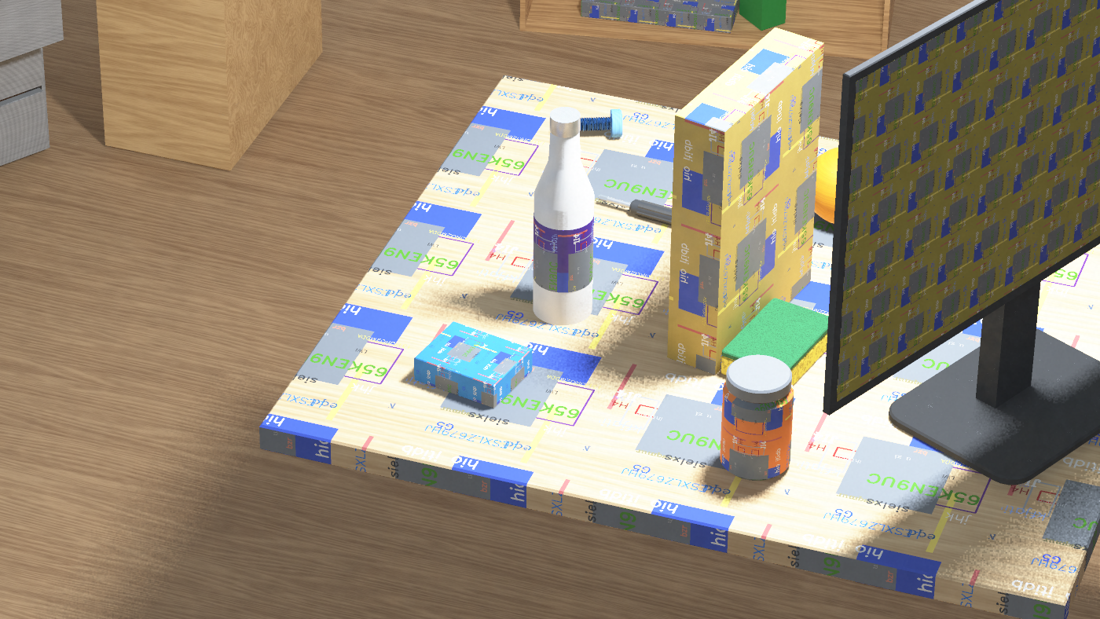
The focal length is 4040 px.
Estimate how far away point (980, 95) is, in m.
3.662
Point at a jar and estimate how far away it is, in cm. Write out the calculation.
Position in the image: (757, 418)
Edge pixels: (753, 480), (760, 355)
Size in the image = sqrt((760 - 753)**2 + (480 - 355)**2) = 125 px
Real size ~ 12.0 cm
Distance from the camera = focal length * real size / size in the image = 4040 * 12.0 / 125 = 387.8 cm
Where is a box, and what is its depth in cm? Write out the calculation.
Position in the image: (473, 364)
Edge pixels: (425, 347), (520, 381)
Size in the image = sqrt((520 - 425)**2 + (381 - 347)**2) = 101 px
Real size ~ 10.0 cm
Distance from the camera = focal length * real size / size in the image = 4040 * 10.0 / 101 = 400.0 cm
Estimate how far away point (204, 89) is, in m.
5.532
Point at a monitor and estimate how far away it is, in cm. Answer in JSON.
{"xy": [970, 228], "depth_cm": 374.6}
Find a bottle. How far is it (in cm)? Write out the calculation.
Position in the image: (563, 228)
Edge pixels: (533, 215), (593, 216)
Size in the image = sqrt((593 - 533)**2 + (216 - 215)**2) = 60 px
Real size ~ 5.9 cm
Distance from the camera = focal length * real size / size in the image = 4040 * 5.9 / 60 = 397.3 cm
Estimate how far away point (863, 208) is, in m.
3.597
